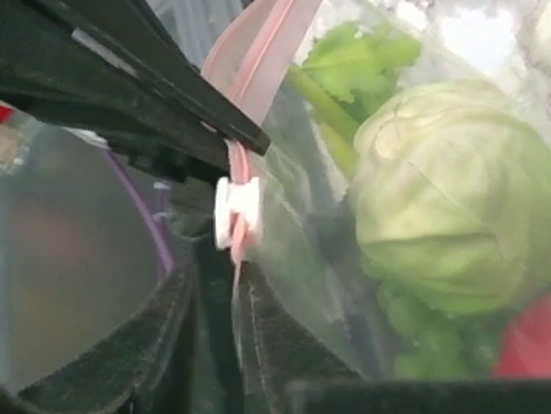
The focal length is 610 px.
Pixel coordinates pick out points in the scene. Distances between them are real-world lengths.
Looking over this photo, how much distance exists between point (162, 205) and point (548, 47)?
0.381 m

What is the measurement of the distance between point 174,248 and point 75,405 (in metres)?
0.536

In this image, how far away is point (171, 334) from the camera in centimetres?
9.6

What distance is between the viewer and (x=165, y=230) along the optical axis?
611 millimetres

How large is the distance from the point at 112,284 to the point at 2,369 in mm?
230

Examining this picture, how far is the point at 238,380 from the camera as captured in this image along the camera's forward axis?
50.4 cm

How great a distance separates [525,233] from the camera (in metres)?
0.232

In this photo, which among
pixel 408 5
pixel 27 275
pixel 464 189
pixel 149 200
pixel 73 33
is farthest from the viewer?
pixel 27 275

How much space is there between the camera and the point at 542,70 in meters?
0.407

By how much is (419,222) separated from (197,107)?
0.107 metres

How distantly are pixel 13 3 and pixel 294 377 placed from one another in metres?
0.107

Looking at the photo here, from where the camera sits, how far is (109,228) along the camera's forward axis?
673 mm

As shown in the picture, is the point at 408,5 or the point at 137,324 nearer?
the point at 137,324

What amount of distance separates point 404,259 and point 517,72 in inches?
9.65

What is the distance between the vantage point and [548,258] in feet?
0.778

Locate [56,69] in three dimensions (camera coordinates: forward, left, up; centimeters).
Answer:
(14.0, 5.1, 3.2)

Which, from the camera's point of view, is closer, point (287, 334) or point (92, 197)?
point (287, 334)

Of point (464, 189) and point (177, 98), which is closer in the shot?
point (177, 98)

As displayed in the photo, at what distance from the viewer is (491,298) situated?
0.236m

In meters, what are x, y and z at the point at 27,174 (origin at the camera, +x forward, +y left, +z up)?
(0.831, 0.346, 0.045)

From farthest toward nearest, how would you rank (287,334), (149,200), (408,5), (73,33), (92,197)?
(92,197), (149,200), (408,5), (73,33), (287,334)

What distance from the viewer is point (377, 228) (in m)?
0.235

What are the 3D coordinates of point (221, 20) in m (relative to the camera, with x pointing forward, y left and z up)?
(0.646, 0.058, 0.199)
